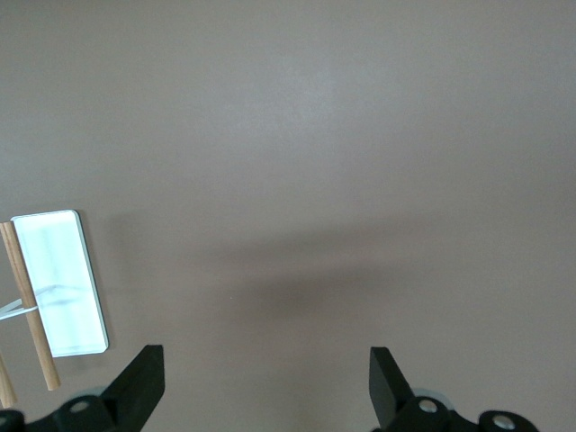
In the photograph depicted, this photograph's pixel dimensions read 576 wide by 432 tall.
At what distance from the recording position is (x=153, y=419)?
601 mm

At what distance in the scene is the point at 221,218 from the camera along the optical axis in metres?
0.53

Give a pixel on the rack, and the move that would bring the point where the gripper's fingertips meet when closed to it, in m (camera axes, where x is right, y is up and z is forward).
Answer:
(58,279), offset (-0.365, -0.034, 0.393)

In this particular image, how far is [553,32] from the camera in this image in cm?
46.3

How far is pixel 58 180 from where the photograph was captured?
0.53 metres

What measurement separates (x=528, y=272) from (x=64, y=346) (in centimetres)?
75.2

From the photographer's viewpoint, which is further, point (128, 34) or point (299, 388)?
point (299, 388)

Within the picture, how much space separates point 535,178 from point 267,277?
41.8cm

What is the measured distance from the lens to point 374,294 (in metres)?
0.54

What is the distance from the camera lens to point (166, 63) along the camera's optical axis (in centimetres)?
49.5

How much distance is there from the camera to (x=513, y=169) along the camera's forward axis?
497 mm

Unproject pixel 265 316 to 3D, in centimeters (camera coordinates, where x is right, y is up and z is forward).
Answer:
(-4.0, -15.4, 55.6)

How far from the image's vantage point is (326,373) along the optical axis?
1.863ft

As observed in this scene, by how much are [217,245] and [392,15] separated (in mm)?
410

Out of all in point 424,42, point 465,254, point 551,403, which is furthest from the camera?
point 551,403

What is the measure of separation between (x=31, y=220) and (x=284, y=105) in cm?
43.4

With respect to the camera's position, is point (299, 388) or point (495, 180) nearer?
point (495, 180)

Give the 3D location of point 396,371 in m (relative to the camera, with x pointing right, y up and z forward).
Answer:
(0.038, -0.055, 0.126)
